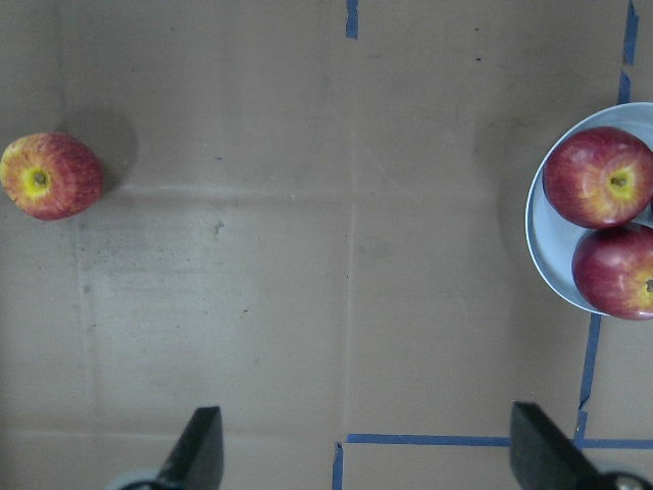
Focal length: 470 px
In camera coordinates, the spot at (x=51, y=240) has a depth of 0.433m.
The spot at (x=173, y=63) lies at roughly 0.405m from the camera.
The spot at (x=412, y=445) lies at roughly 0.470m from the camera.
Measured point to point, the spot at (x=173, y=63) and the spot at (x=354, y=184) are 0.187m apart.
The camera depth at the spot at (x=354, y=184) is 0.424m.
distance from the spot at (x=220, y=299) to the spot at (x=573, y=233) is roughly 0.329m
The distance between the camera and the spot at (x=220, y=299) comes out to 0.443m.
